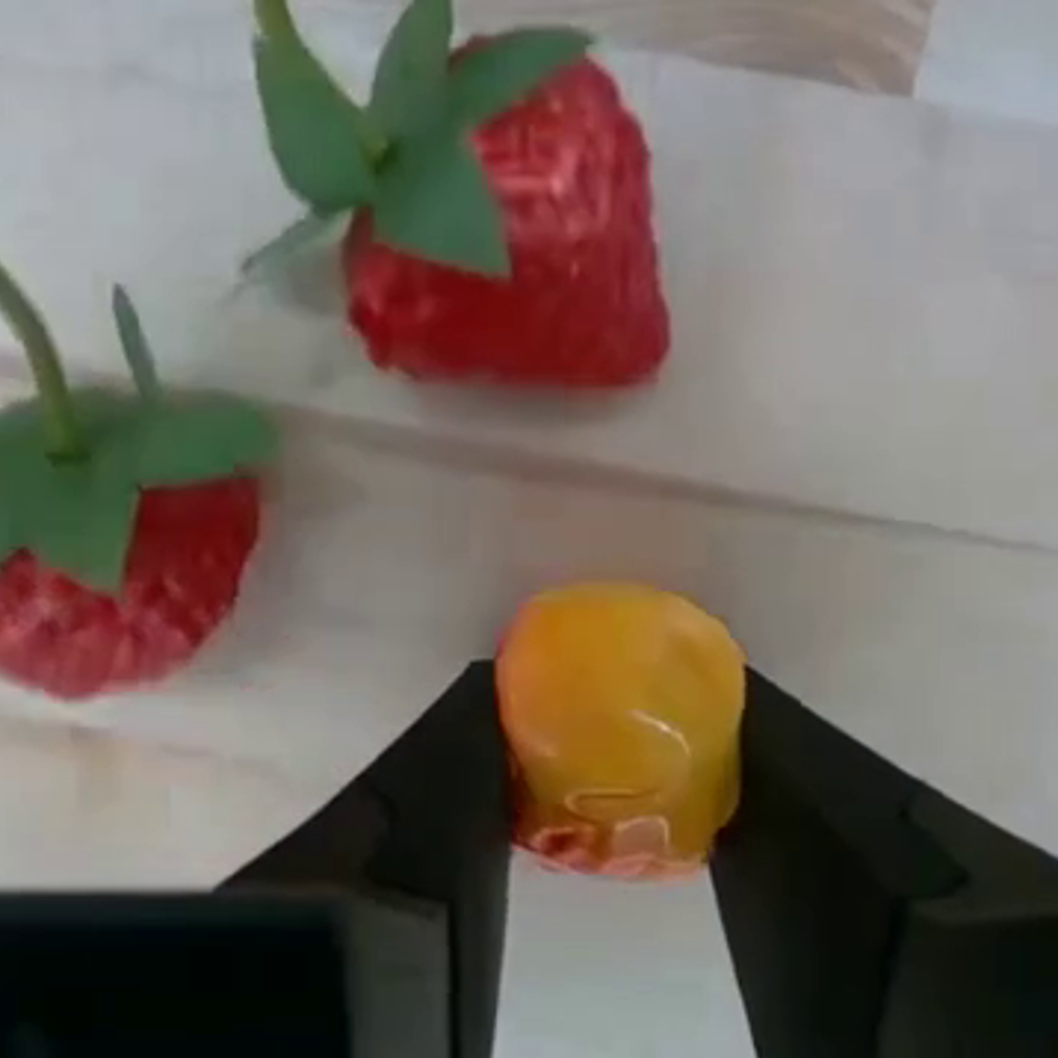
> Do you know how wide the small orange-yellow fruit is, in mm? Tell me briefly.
Probably around 22 millimeters.
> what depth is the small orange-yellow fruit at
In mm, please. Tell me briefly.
Approximately 85 millimeters.
